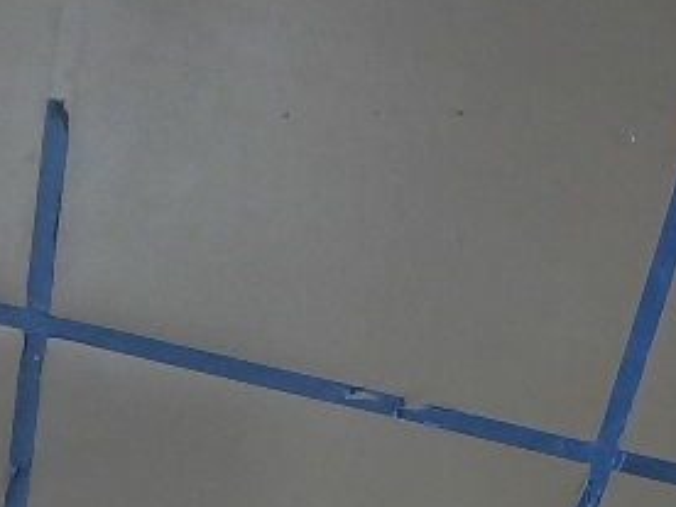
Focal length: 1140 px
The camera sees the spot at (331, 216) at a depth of 45.8 centimetres.
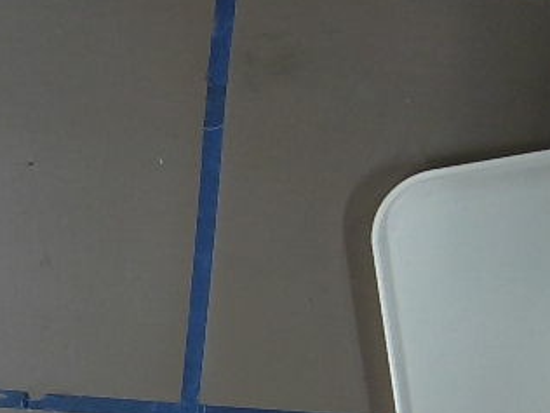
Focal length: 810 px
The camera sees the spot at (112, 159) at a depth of 41.2 centimetres.
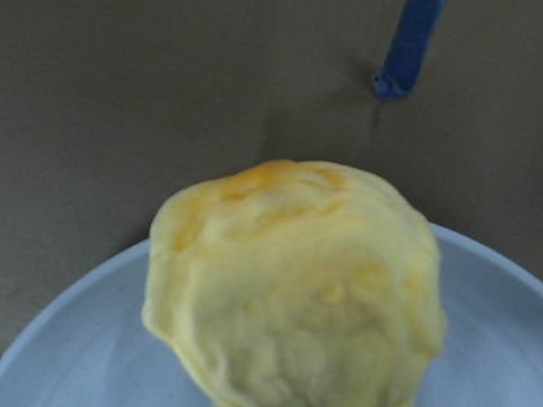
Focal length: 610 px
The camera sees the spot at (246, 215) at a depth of 12.9 centimetres.
